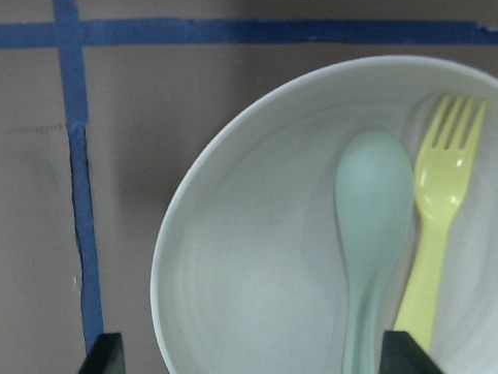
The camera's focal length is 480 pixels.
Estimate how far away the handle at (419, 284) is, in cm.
22.4
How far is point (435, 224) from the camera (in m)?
0.221
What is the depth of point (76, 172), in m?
0.215
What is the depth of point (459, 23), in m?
0.206
